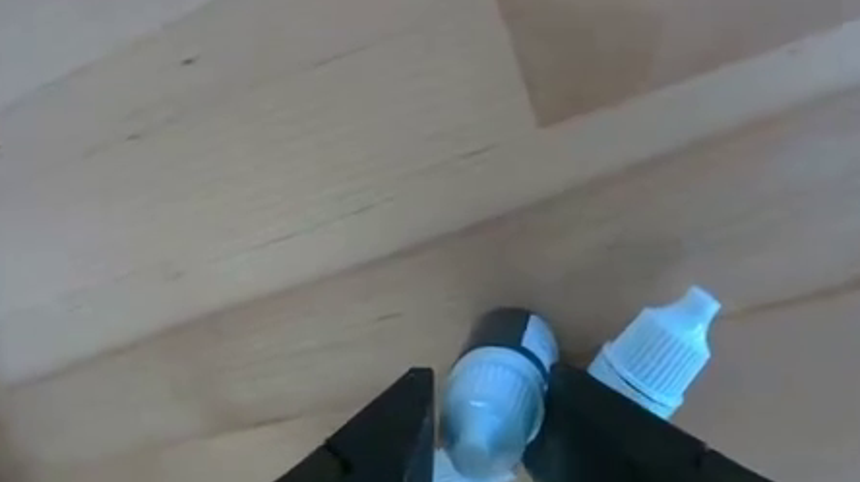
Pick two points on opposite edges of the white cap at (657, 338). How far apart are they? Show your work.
Real span ≈ 1.5 cm
Edge pixels: (631, 322), (704, 367)
Span in the image = √((704 − 631)² + (367 − 322)²) = 86 px
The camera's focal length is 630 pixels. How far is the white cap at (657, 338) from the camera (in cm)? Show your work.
Distance = focal length × real span ÷ span in the image = 630 × 1.5 ÷ 86 = 11.0 cm
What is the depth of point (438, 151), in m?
0.127
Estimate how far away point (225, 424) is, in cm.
15.9
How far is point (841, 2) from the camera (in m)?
0.104
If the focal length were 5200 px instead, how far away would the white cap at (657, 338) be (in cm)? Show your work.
Distance = focal length × real span ÷ span in the image = 5200 × 1.5 ÷ 86 = 90.7 cm
